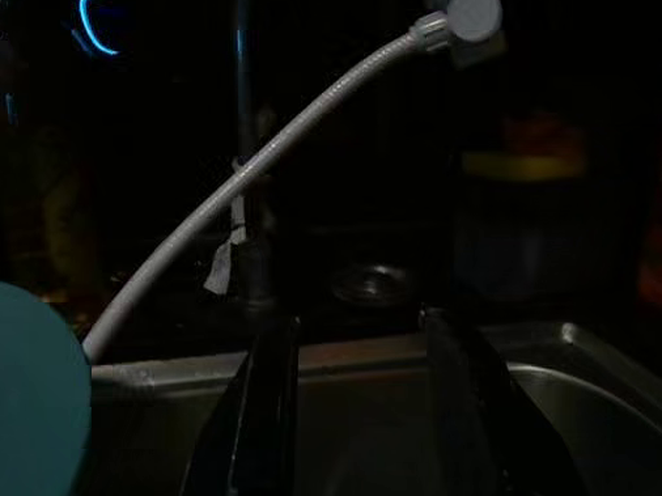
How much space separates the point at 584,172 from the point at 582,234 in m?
0.05

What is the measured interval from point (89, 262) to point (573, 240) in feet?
1.32

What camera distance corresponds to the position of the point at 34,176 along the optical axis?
38.7 centimetres

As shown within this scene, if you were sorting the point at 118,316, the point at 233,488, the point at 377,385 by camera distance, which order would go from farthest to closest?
the point at 377,385 → the point at 118,316 → the point at 233,488

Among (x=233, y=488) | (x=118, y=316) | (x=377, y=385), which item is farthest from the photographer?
(x=377, y=385)

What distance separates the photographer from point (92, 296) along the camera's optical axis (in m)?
0.44

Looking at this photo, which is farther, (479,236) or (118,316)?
(479,236)

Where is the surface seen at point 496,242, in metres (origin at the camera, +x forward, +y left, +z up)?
(0.458, -0.142, 0.004)

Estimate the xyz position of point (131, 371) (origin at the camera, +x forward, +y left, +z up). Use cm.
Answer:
(36.2, 13.7, -8.5)

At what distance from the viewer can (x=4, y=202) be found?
0.39m

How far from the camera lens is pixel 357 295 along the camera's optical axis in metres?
0.48

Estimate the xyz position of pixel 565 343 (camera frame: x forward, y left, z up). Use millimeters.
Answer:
(418, -184, -75)

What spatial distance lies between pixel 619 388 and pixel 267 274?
0.851 feet

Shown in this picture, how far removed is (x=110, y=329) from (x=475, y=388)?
0.806 ft

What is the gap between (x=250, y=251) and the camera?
385 mm

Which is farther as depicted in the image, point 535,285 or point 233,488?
point 535,285

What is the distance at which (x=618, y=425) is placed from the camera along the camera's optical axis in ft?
1.15

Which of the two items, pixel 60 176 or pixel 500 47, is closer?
pixel 500 47

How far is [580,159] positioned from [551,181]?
3.0 cm

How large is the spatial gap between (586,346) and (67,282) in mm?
412

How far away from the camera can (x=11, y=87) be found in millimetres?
363

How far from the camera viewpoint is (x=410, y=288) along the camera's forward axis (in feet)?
1.59

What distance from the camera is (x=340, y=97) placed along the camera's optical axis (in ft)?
1.02
